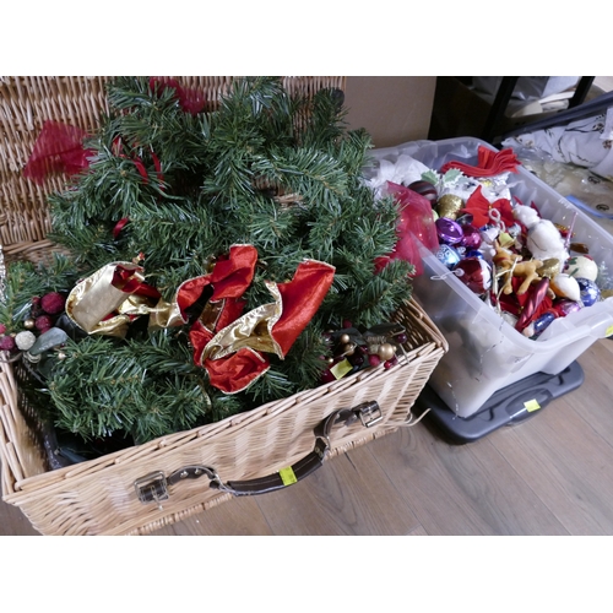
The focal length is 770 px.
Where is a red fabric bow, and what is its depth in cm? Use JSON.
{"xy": [232, 310], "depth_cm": 79.0}
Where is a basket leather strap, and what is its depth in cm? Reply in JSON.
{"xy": [269, 482], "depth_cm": 86.9}
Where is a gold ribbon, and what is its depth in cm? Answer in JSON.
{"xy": [106, 302], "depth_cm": 78.0}
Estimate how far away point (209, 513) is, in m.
1.00
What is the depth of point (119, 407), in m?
0.77
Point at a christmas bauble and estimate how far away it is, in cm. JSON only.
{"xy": [475, 274], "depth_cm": 101.5}
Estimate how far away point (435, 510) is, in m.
1.02
